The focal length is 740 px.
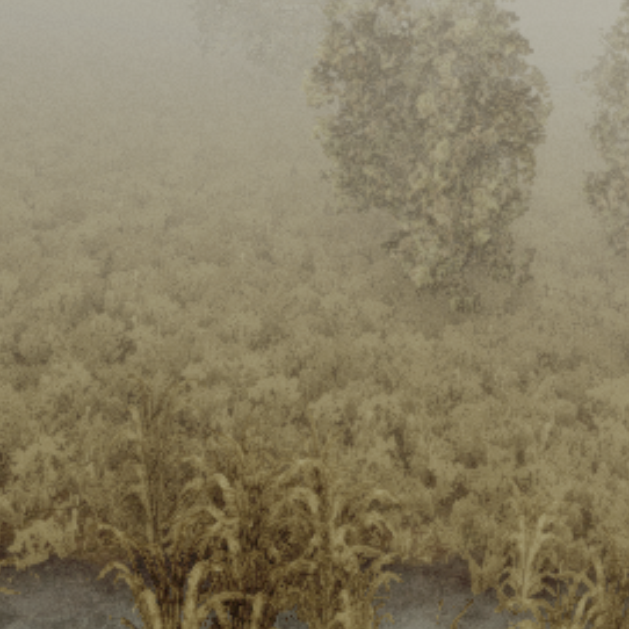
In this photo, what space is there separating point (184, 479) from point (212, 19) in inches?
922

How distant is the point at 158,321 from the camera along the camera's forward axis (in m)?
11.3

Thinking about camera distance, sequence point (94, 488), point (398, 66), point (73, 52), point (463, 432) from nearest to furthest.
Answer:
point (94, 488) < point (463, 432) < point (398, 66) < point (73, 52)

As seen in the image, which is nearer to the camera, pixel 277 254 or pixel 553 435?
pixel 553 435

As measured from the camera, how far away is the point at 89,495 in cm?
822

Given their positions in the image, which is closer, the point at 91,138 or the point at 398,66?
the point at 398,66

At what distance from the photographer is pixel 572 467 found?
7.82m

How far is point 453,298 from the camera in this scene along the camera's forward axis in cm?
1037

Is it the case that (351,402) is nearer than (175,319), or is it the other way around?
(351,402)

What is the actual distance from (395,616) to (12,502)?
3.78m

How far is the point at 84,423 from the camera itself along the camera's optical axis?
9.26m

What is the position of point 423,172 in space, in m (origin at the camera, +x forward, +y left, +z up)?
(10.21, -1.52, 1.98)

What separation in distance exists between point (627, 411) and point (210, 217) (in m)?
8.72

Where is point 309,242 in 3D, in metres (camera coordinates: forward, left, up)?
(13.21, 0.04, 1.30)

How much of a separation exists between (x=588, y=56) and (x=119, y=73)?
25484 millimetres

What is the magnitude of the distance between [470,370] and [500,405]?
3.25 ft

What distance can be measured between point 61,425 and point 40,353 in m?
1.71

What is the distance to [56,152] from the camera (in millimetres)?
19077

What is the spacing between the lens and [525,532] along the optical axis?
659 centimetres

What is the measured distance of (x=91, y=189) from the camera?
16.3 m

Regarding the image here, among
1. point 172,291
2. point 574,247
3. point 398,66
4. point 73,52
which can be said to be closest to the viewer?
point 398,66

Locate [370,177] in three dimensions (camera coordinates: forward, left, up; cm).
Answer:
(1229, -93, 228)
